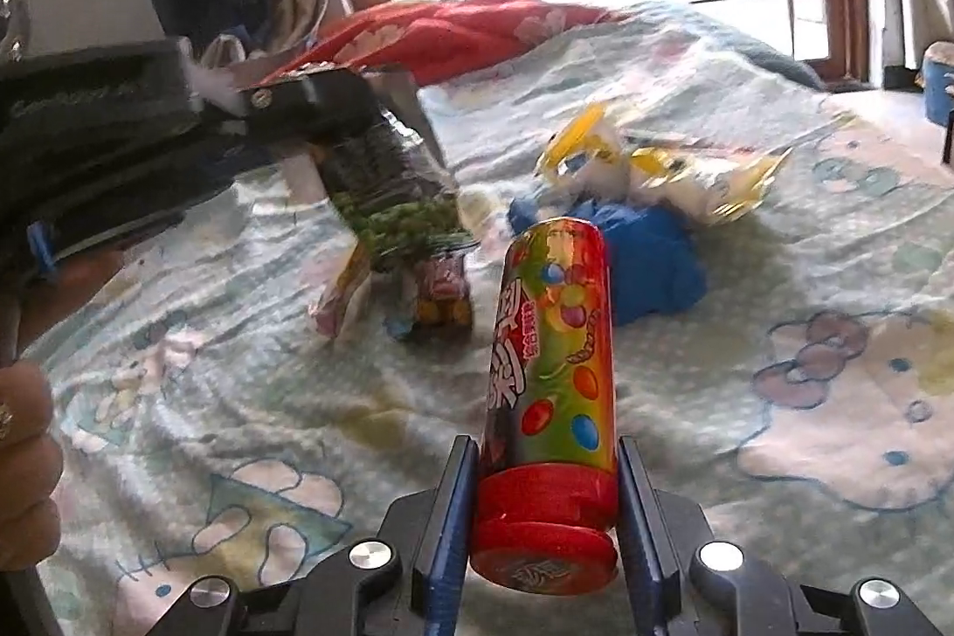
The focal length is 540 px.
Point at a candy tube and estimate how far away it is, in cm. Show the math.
Position in the image: (554, 378)
Edges: (487, 400), (615, 411)
Apparent span = √((615 - 487)² + (411 - 400)²) = 128 px
True span ≈ 2.8 cm
Depth = focal length · true span / apparent span = 540 · 2.8 / 128 = 11.8 cm
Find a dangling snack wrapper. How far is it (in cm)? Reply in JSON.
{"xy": [392, 186], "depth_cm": 14.0}
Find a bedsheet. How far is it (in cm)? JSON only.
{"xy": [855, 238], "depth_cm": 19.2}
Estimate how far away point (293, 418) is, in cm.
18.9
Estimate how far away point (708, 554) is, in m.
0.077
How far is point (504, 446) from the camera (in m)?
0.105
